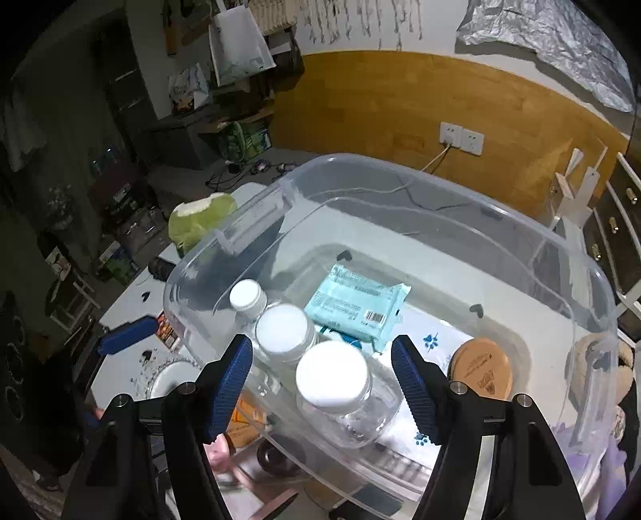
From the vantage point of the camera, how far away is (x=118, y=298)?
1.544ft

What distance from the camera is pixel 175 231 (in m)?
0.433

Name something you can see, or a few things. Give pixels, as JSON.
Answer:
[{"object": "clear plastic bin", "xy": [440, 192]}, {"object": "clear jar", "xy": [341, 393]}]

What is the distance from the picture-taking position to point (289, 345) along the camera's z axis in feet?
0.490

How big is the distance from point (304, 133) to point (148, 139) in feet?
5.117

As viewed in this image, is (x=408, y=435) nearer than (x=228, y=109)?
Yes

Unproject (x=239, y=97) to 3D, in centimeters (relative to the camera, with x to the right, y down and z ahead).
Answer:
(-45.9, -98.2, 104.7)

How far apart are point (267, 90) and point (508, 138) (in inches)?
44.07

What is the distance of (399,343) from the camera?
0.347 feet

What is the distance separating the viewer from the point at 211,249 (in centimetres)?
21.7

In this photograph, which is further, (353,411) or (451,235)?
(451,235)

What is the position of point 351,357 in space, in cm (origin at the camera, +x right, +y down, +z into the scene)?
(1.2, 3.5, 9.9)

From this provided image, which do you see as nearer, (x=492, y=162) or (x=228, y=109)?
(x=492, y=162)

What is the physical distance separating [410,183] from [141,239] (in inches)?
91.62

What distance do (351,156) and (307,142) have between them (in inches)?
41.81

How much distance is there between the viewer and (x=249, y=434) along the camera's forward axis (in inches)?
10.77

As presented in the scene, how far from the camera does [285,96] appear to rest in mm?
1004

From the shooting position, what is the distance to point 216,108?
1.175 meters
